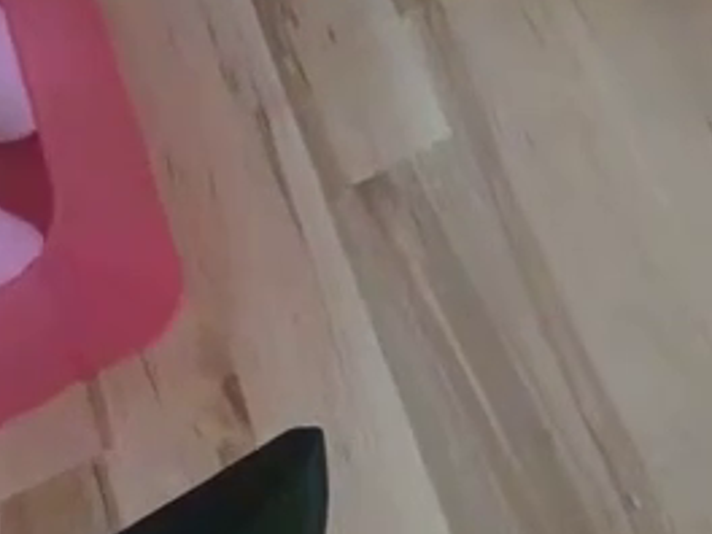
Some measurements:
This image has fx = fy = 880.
[INFO] estimated 3D distance, point (597,384) to point (354,111): 12 centimetres
[INFO] point (597,384) z distance from camera: 22 centimetres
[INFO] point (689,265) vs point (354,111) closest: Point (689,265)
[INFO] range to point (351,198): 27 centimetres
[INFO] Euclidean point (254,182)–point (635,93): 12 centimetres
